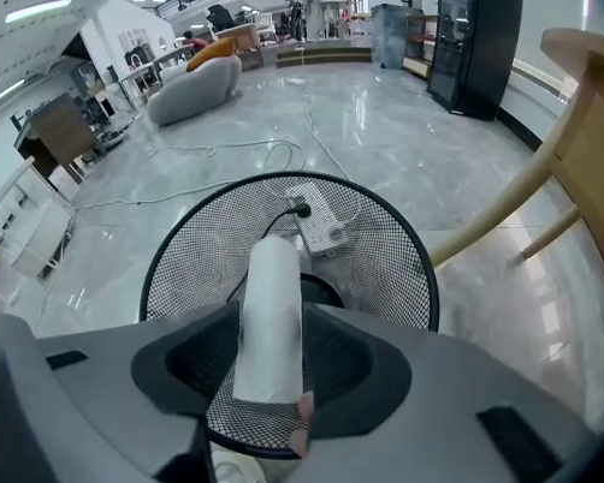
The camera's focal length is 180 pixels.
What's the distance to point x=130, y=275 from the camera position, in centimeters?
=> 40.0 centimeters
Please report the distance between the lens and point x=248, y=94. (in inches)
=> 47.0 inches
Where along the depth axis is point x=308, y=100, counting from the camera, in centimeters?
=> 95.7 centimeters
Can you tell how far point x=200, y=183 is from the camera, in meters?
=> 0.589 meters
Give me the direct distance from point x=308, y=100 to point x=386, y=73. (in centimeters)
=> 127.1 centimeters
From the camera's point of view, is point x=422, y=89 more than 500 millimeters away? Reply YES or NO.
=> YES
